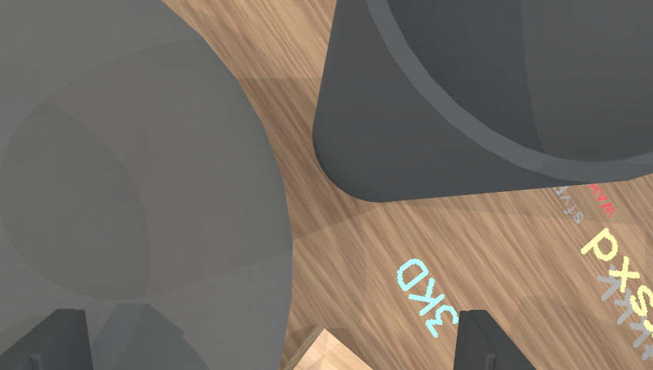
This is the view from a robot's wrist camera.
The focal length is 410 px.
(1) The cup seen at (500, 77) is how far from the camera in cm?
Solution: 11.9 cm
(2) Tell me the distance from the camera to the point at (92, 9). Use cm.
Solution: 12.2 cm
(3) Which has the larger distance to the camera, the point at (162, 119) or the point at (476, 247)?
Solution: the point at (476, 247)
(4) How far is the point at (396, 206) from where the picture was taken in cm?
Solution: 15.0 cm
